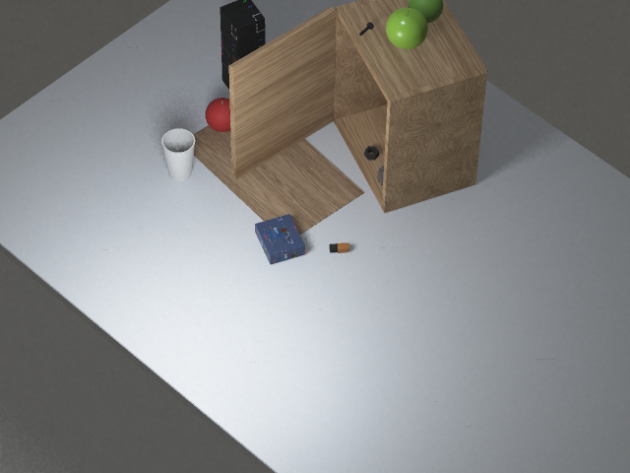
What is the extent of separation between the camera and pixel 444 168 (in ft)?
14.717

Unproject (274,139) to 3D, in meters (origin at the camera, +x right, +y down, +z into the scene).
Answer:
(-0.083, -0.196, 4.563)

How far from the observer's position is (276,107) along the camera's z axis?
14.745ft

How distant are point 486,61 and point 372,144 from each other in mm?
1320

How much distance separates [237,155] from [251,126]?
7.0 centimetres

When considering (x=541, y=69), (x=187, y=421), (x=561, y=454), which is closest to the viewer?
(x=561, y=454)

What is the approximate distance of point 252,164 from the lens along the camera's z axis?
4.568 m

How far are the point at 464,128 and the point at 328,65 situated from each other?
1.032ft

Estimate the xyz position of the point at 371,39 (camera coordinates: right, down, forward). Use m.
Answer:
(0.109, -0.380, 4.364)

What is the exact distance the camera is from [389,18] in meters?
4.324

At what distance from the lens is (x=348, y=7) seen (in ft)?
14.493

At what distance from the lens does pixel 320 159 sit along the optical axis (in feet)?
15.117

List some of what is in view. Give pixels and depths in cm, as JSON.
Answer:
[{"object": "cup", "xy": [178, 153], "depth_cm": 448.7}]

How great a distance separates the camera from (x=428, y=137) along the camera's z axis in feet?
14.406

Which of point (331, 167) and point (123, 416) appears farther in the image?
point (123, 416)

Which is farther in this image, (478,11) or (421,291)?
(478,11)

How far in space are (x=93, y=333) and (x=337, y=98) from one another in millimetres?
1034

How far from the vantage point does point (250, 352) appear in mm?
4304
